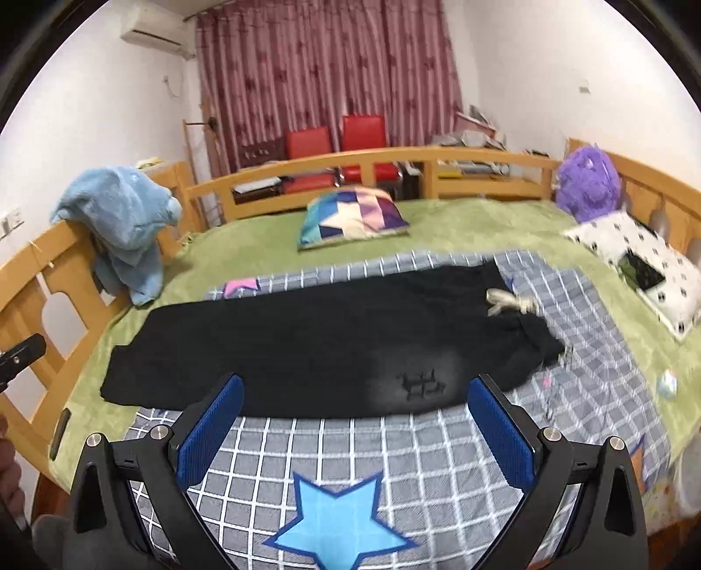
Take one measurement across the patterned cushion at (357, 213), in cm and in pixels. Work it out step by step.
Real size ≈ 32.0 cm
Edges: (303, 222), (397, 207)
Size in pixels = sqrt((397 - 303)^2 + (222 - 207)^2) = 95 px
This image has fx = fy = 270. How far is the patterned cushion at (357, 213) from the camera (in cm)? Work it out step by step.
Depth = focal length * real size / size in pixels = 270 * 32.0 / 95 = 90.9 cm
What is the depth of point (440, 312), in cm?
50.1
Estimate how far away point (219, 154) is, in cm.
208.8
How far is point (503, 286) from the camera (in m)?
0.52
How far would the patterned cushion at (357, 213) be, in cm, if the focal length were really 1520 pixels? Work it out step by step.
Depth = focal length * real size / size in pixels = 1520 * 32.0 / 95 = 512.0 cm
